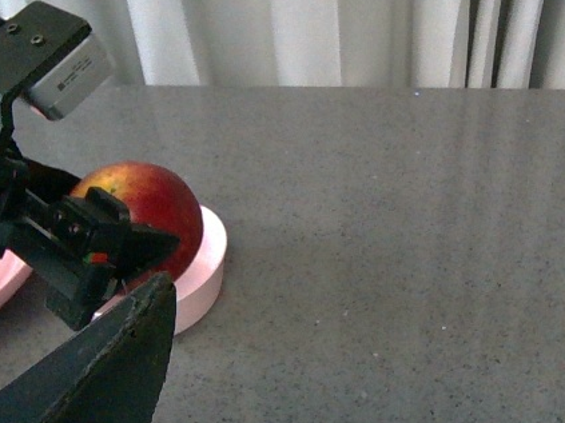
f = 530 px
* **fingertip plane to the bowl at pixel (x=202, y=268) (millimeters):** 218
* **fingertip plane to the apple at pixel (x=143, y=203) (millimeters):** 178
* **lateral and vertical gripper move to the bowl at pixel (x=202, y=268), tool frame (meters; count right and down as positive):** (-0.116, 0.184)
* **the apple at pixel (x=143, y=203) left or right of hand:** left
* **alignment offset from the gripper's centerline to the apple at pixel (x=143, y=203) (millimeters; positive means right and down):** (-128, 101)
